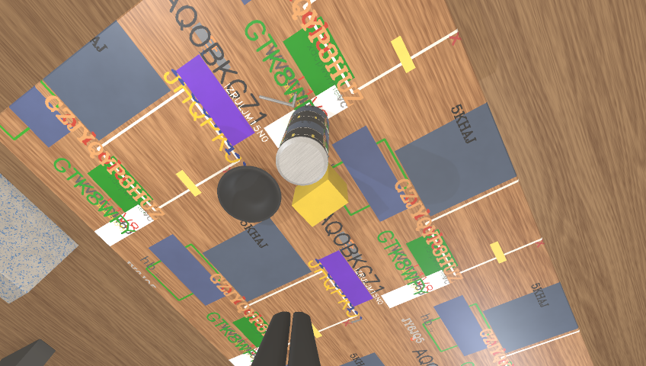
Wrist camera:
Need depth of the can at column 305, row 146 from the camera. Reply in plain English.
Looks like 34.3 centimetres.

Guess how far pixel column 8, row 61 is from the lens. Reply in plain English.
It's roughly 129.7 centimetres from the lens.

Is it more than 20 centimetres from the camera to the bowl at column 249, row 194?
Yes.

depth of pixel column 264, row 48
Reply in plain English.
Roughly 43.1 centimetres from the viewpoint.

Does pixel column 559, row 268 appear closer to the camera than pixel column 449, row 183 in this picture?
No.

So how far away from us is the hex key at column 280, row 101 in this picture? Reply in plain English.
The depth is 45.6 centimetres.

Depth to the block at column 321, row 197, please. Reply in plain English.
45.9 centimetres.

